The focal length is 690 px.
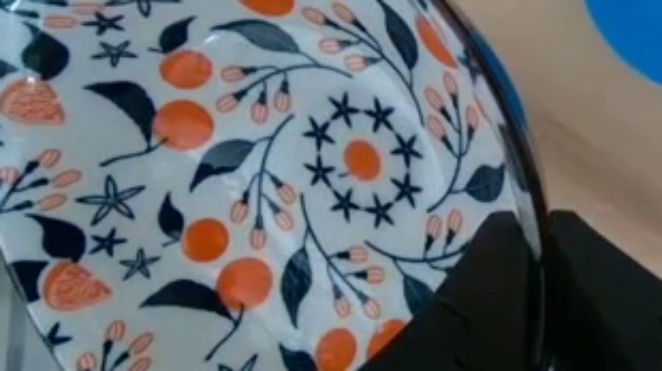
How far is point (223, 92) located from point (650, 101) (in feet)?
0.755

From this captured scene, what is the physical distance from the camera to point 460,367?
0.061 m

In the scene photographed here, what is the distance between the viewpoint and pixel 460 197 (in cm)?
14.2

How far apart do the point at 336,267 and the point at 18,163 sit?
0.070m

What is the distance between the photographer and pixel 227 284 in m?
0.172

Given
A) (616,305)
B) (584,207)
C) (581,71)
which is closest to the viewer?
(616,305)

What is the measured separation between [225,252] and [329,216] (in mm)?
26

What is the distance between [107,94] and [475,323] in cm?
11.4

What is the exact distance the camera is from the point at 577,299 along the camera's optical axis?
7.6 centimetres

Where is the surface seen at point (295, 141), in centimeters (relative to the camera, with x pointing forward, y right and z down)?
(16.5, -0.7, -1.0)

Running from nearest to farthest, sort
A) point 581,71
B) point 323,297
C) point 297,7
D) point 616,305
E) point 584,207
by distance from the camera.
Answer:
point 616,305
point 297,7
point 323,297
point 581,71
point 584,207

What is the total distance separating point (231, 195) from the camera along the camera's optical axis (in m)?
0.172

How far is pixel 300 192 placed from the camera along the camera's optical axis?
6.64 inches

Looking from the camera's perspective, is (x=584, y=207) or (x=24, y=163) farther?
(x=584, y=207)

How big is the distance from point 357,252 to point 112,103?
2.47 inches

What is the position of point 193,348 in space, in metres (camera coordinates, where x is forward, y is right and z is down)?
(0.168, -0.030, 0.036)

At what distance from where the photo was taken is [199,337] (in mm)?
169

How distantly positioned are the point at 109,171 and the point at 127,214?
0.010 m

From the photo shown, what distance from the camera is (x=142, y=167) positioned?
6.62 inches

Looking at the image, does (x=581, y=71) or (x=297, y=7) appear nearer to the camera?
(x=297, y=7)

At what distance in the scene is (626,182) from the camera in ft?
1.104

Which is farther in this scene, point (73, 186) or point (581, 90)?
point (581, 90)

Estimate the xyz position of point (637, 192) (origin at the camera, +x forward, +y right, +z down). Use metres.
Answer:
(0.336, 0.157, 0.005)
